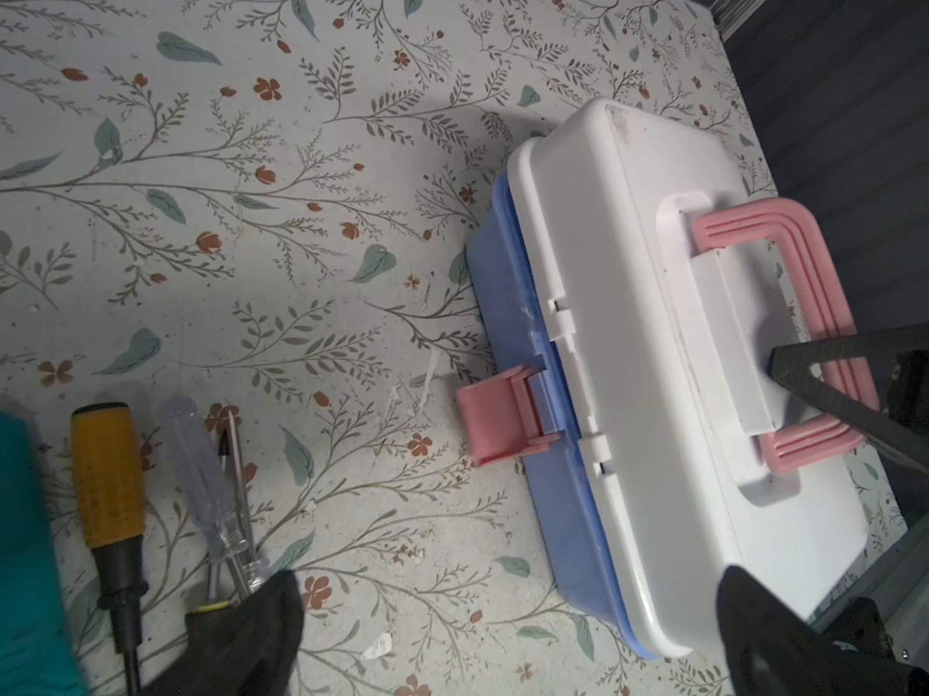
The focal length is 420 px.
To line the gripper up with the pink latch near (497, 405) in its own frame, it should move 0.004 metres to the left and 0.048 metres down.
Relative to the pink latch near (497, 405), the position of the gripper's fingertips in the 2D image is lower.
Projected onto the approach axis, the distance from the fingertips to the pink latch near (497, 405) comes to 0.144 metres.
